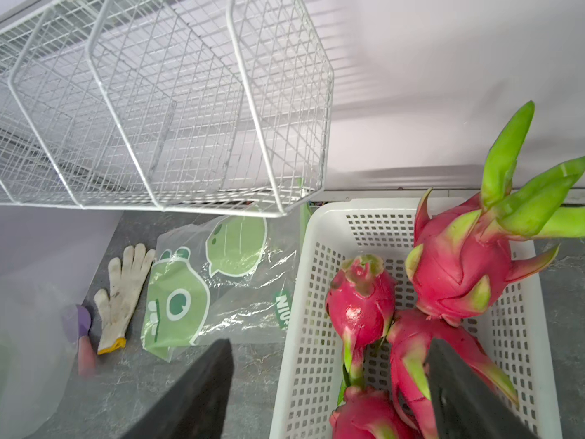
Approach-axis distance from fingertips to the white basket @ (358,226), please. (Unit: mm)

Approx. 276 mm.

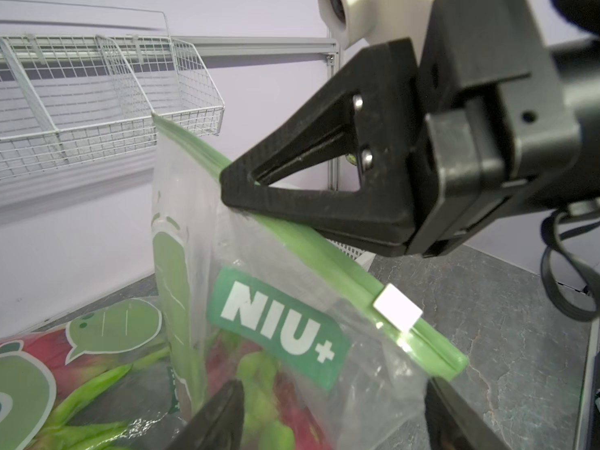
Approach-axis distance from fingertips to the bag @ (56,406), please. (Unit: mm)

Approx. 122 mm.

